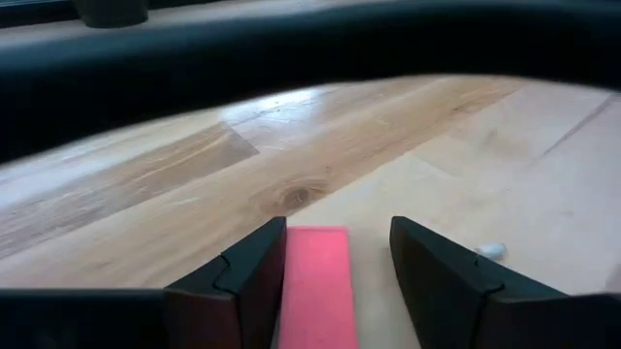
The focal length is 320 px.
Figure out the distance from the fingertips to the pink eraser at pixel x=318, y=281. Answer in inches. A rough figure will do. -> 1 inch
